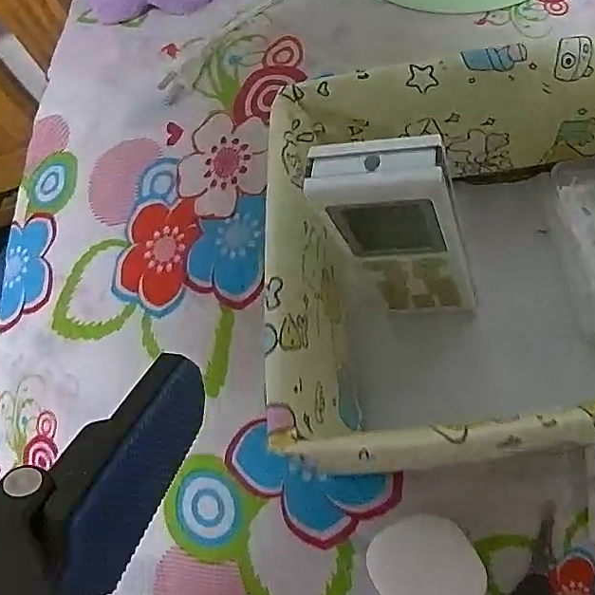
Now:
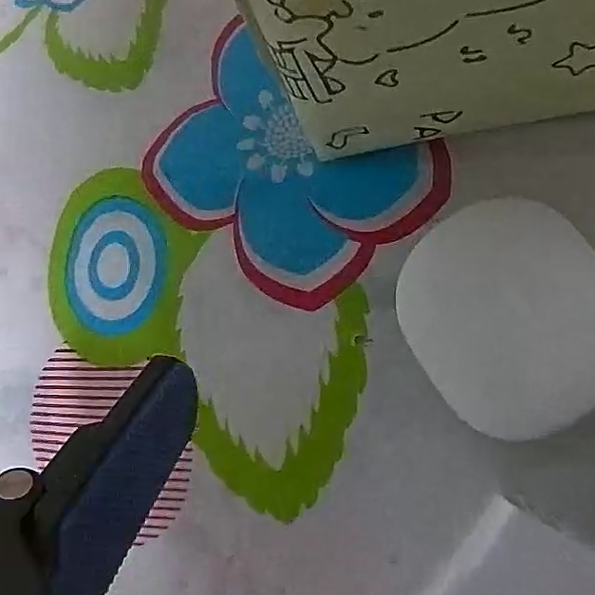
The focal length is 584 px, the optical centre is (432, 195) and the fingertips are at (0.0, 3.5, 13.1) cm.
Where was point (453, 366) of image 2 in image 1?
[392, 592]
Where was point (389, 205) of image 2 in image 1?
[368, 501]
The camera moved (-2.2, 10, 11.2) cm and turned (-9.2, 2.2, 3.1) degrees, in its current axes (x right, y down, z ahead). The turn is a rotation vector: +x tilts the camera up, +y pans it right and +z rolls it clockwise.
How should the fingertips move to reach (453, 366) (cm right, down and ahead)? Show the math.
Same point in image 1: (392, 592)
Lens distortion: too large to triangulate
Depth by eye ≈ 12.2 cm
Right of the camera = (x - centre x) · depth / focal length = (453 - 432) · 12.2 / 584 = 0.4 cm
Down from the camera = (y - centre y) · depth / focal length = (366 - 195) · 12.2 / 584 = 3.6 cm
Offset = (right, down, depth) - fingertips = (0.4, 3.6, 12.2) - (0.0, 3.5, 13.1) = (0.4, 0.1, -0.9) cm
Between the fingers? yes
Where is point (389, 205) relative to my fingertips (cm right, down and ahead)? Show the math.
Same point in image 1: (368, 501)
Lens distortion: too large to triangulate
Depth by eye ≈ 15.0 cm
Right of the camera = (x - centre x) · depth / focal length = (389 - 432) · 15.0 / 584 = -1.1 cm
Down from the camera = (y - centre y) · depth / focal length = (205 - 195) · 15.0 / 584 = 0.3 cm
Offset = (right, down, depth) - fingertips = (-1.1, 0.3, 15.0) - (0.0, 3.5, 13.1) = (-1.1, -3.2, 1.9) cm
Between the fingers? no
